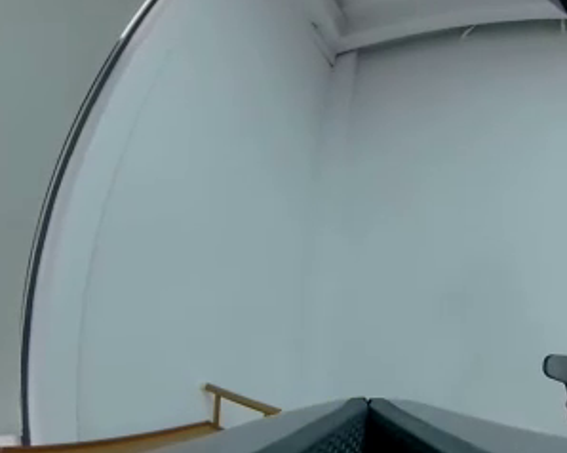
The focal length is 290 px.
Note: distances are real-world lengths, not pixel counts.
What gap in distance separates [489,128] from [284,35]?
100.8 cm

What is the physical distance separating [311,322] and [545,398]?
1.02m

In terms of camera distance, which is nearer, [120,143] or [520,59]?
[120,143]

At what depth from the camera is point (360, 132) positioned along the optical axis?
4.478 feet

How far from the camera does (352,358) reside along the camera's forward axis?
1.10 m

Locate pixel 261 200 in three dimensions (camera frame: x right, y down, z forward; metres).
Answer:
(-0.085, -0.099, 1.135)

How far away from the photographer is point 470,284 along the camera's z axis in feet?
2.93

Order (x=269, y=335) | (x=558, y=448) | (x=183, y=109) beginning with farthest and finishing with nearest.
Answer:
1. (x=269, y=335)
2. (x=183, y=109)
3. (x=558, y=448)

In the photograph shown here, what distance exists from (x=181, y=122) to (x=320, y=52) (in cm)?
99.3

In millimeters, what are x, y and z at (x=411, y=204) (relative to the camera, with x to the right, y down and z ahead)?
(530, -102, 1117)

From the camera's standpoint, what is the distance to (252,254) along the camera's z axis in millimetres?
1084

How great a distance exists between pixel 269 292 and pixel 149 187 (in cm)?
58.9

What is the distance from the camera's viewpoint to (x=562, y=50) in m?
0.85

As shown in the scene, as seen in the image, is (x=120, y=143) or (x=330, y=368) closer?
(x=120, y=143)

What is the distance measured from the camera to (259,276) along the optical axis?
1106 millimetres

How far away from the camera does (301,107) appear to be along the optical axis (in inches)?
52.84

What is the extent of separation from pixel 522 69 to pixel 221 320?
1665 millimetres

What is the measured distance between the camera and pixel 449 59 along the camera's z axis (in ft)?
3.87

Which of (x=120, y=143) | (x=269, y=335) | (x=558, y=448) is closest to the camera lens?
(x=558, y=448)

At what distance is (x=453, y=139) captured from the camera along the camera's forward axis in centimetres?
107.4

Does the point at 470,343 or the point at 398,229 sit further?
the point at 398,229

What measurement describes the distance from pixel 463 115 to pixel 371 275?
32.90 inches

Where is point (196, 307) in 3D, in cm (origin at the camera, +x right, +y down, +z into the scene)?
(-27.5, 24.4, 89.0)
